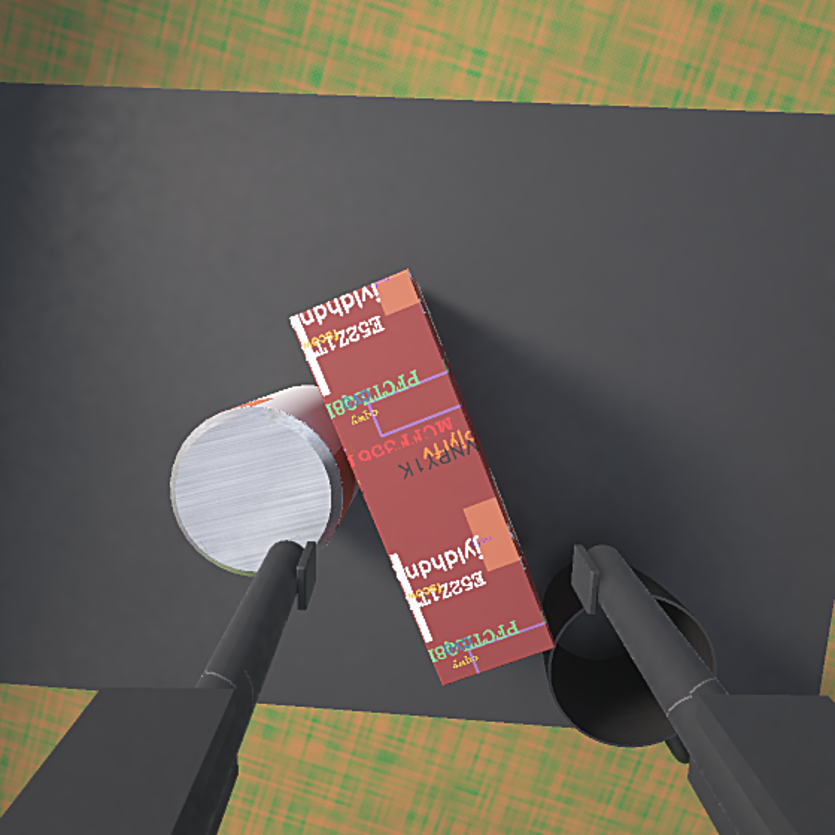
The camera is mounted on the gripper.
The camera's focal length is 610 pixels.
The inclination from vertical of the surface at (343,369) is 90 degrees.
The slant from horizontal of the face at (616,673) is 80 degrees.
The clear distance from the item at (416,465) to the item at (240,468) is 0.5 centimeters.
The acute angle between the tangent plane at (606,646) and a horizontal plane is 0 degrees.
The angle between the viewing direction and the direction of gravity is 8 degrees.
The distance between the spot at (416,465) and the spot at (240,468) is 7.3 centimeters.
